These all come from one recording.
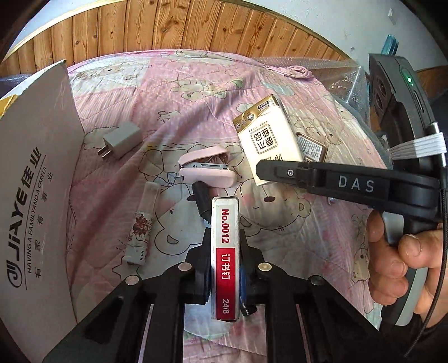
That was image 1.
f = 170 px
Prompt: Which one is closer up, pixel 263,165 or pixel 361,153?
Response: I'd say pixel 263,165.

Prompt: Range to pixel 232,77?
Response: 36.8 cm, roughly.

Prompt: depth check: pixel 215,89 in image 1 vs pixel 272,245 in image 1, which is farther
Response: Pixel 215,89 in image 1 is deeper.

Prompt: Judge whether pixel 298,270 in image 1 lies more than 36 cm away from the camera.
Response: Nope

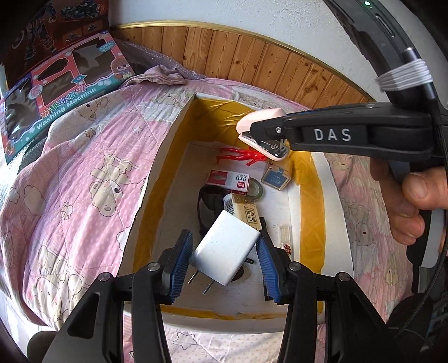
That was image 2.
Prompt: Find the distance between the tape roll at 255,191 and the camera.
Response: Depth: 30.8 cm.

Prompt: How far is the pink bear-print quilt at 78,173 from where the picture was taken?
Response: Approximately 25.1 cm.

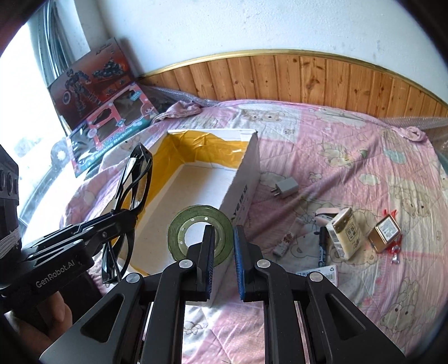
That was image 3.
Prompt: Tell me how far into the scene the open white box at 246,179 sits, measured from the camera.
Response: Roughly 28.4 cm from the viewpoint.

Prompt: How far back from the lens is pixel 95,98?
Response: Estimated at 62.8 cm.

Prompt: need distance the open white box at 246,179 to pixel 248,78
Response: My estimate is 50.7 cm.

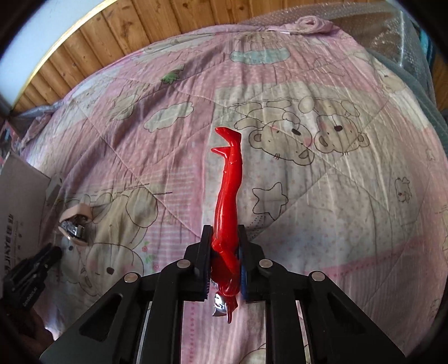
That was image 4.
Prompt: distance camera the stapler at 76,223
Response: The stapler at 76,223 sits about 14.2 cm away.

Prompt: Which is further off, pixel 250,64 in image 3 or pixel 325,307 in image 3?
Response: Pixel 250,64 in image 3, it's more distant.

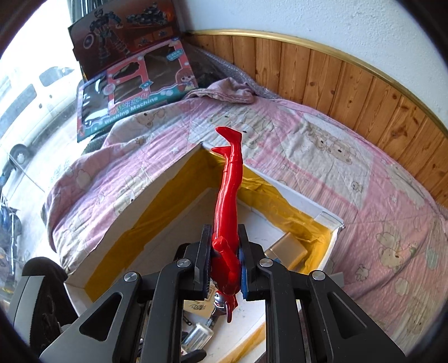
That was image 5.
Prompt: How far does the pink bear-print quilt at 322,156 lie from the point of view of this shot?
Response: Maybe 36.8 cm.

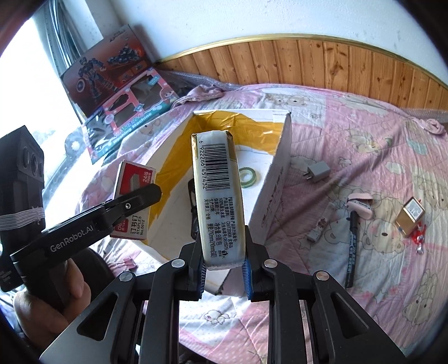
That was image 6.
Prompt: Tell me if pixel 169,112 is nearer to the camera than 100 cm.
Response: Yep

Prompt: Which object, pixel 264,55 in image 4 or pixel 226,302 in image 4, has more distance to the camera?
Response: Pixel 264,55 in image 4.

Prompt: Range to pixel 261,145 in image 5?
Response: The depth is 40.0 cm.

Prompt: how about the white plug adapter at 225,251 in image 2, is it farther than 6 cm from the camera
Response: Yep

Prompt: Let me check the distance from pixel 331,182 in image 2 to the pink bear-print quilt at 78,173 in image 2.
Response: Somewhere around 44.9 cm.

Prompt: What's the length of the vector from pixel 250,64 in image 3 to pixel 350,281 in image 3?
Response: Roughly 70.7 cm in a straight line.

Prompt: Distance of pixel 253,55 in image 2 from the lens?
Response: Around 46.3 cm.

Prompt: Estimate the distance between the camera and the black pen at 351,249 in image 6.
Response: Estimated at 20.6 cm.

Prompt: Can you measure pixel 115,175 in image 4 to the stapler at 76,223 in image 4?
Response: 7.7 cm

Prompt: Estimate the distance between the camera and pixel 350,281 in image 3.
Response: Roughly 19.6 cm.

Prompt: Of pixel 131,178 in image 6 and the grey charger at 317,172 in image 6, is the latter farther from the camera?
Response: Yep

